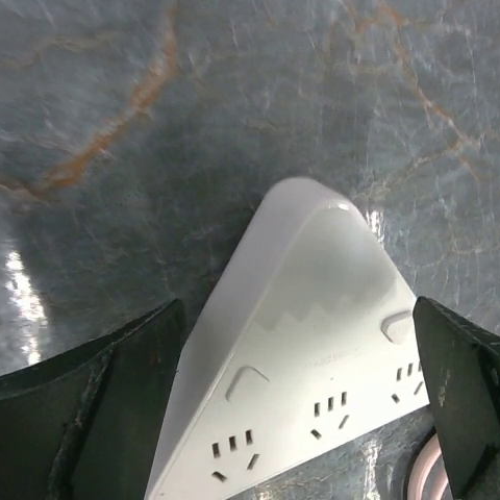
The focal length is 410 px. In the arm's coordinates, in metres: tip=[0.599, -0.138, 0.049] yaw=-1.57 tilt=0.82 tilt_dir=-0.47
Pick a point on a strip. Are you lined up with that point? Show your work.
Strip: at (307, 366)
Spot straight below the gripper: (298, 302)
Gap right in the picture ≈ 0.002 m
Gap up in the picture ≈ -0.024 m
Picture right, in the arm's axes = (cos(yaw), sin(yaw)) = (cos(-1.57), sin(-1.57)) = (0.001, -1.000)
Picture up, in the arm's axes = (-sin(yaw), cos(yaw)) = (1.000, 0.001)
Move = gap right × picture right + gap up × picture up = 0.002 × (0.001, -1.000) + (-0.024) × (1.000, 0.001) = (-0.024, -0.002) m
New position = tip + move = (0.599, -0.138) + (-0.024, -0.002) = (0.575, -0.140) m
Distance to move = √((-0.024)² + (-0.002)²) = 0.024 m
Lined up (within 0.02 m)? 0.024 ≥ 0.02, so no
